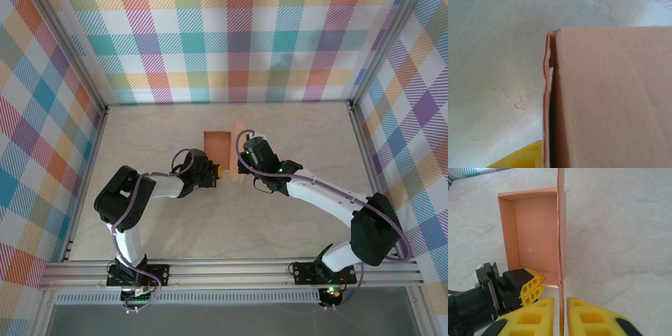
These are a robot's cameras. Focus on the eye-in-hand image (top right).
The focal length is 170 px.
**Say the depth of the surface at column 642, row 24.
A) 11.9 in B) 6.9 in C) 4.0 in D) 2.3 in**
B) 6.9 in

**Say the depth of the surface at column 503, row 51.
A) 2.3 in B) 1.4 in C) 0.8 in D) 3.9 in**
A) 2.3 in

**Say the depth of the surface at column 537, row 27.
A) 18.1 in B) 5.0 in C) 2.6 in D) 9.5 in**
C) 2.6 in

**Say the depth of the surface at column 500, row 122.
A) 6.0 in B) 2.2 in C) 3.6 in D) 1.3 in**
C) 3.6 in

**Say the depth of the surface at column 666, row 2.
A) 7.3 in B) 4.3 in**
A) 7.3 in

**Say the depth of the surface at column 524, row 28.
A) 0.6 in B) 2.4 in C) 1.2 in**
B) 2.4 in

